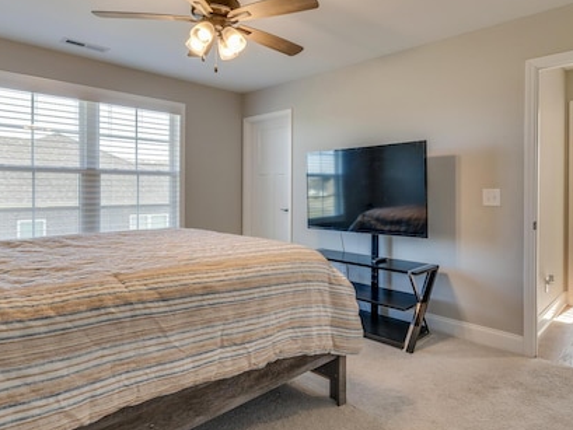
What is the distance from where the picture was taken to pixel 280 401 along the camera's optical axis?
2.26 metres

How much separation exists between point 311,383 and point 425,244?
1544 millimetres

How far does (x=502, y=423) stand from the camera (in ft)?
6.41

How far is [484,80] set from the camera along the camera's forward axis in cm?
288

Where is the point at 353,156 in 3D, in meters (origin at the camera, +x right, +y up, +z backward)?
(0.61, 0.52, -3.49)

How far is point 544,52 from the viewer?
2.56m

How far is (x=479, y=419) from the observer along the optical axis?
78.9 inches

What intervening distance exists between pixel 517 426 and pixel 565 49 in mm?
2318

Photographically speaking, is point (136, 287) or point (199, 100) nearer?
point (136, 287)

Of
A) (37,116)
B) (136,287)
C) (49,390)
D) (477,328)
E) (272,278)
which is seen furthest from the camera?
(37,116)

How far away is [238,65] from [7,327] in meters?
3.22

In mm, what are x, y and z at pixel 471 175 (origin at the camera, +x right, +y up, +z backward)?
(1450, 309, -3003)

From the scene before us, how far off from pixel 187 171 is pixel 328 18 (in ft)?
7.98

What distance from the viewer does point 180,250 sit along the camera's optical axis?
218 centimetres

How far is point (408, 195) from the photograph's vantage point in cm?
310

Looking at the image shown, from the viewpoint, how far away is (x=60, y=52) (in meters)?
3.68

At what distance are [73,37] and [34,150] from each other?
40.6 inches

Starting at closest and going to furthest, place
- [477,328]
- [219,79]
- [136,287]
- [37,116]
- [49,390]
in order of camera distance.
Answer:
[49,390], [136,287], [477,328], [37,116], [219,79]

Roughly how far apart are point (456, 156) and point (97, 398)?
9.22 feet

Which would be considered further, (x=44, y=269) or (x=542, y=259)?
(x=542, y=259)

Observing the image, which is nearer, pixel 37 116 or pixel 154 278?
pixel 154 278

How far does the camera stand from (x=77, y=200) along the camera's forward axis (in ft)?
12.8

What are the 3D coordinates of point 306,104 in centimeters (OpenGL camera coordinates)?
(23, 119, -427)
